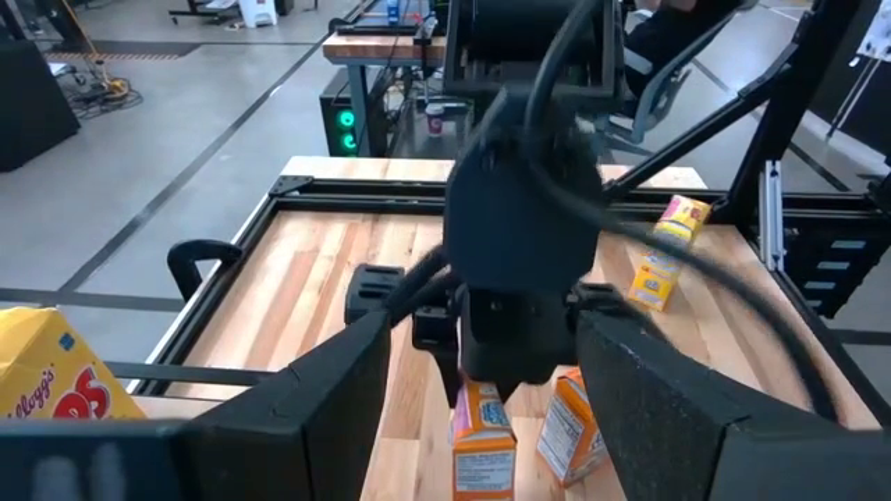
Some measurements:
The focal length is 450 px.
Along where the gripper points, the separation between its tips and the orange box seen at column 483, row 440 is 0.124 metres.
The Euclidean distance from the gripper fingertips to the yellow box seen at column 57, row 382 is 0.205 metres.
